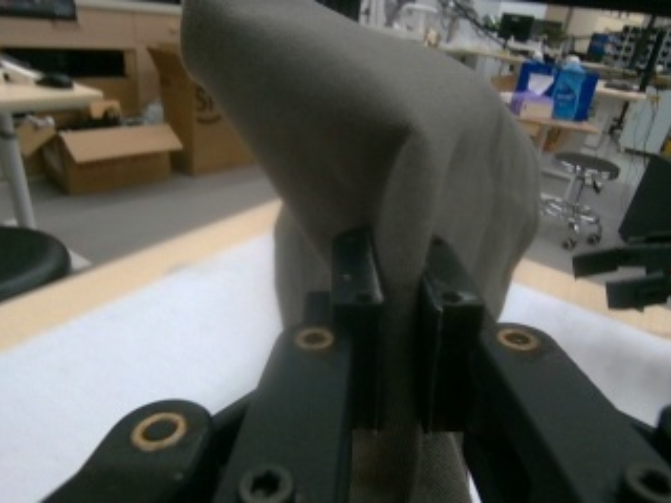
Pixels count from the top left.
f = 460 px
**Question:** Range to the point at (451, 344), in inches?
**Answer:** 3.1 in

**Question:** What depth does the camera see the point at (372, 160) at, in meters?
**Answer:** 0.097 m

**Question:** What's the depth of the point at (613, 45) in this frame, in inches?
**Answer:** 127.3 in

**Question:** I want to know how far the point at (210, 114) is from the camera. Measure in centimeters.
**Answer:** 244.8 cm

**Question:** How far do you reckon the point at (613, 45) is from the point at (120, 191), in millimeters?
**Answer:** 3427 mm

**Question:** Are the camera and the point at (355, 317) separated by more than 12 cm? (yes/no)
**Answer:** no

